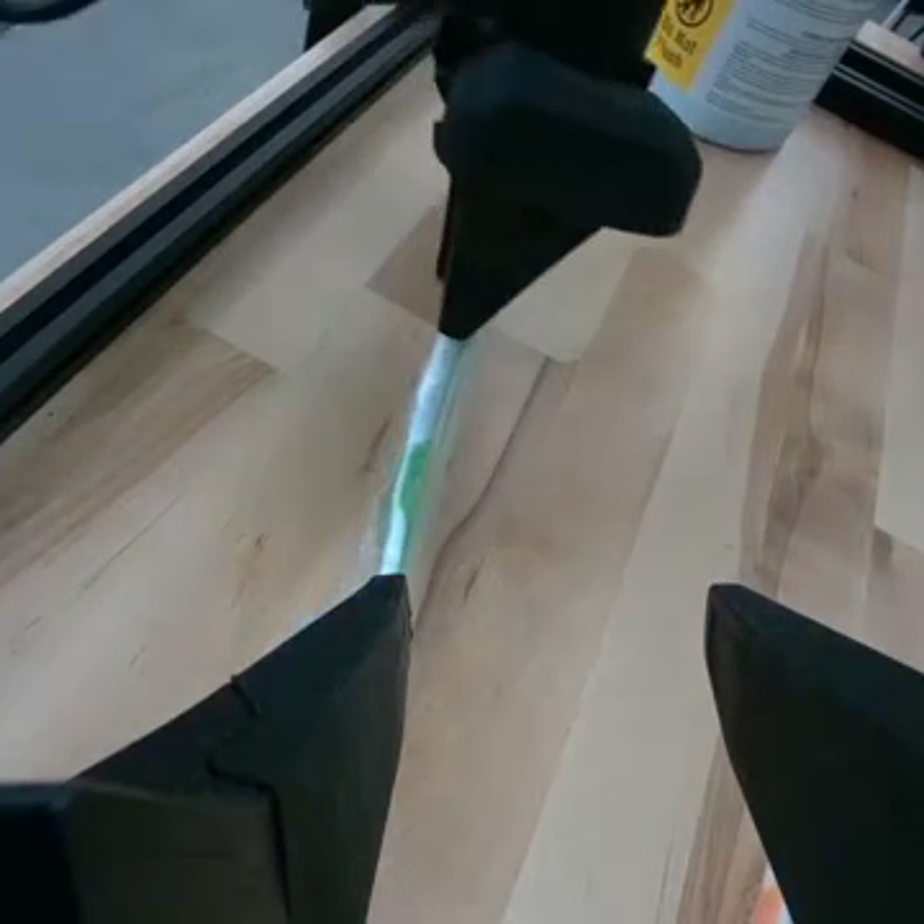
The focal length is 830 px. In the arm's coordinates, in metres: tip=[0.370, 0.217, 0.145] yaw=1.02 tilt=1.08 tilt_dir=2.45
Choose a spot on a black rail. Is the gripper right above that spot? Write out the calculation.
Black rail: at (42, 334)
Spot straight below the gripper: (393, 878)
Gap right in the picture ≈ -0.122 m
Gap up in the picture ≈ 0.135 m
Picture right, in the arm's axes = (cos(yaw), sin(yaw)) = (cos(1.02), sin(1.02)) = (0.523, 0.852)
Picture up, in the arm's axes = (-sin(yaw), cos(yaw)) = (-0.852, 0.523)
Move = gap right * picture right + gap up * picture up = -0.122 * (0.523, 0.852) + 0.135 * (-0.852, 0.523) = (-0.179, -0.033) m
Goal = tip + move = (0.370, 0.217) + (-0.179, -0.033) = (0.191, 0.184) m
Distance to move = sqrt((-0.179)^2 + (-0.033)^2) = 0.182 m
Lined up (within 0.02 m)? 0.182 >= 0.02, so no
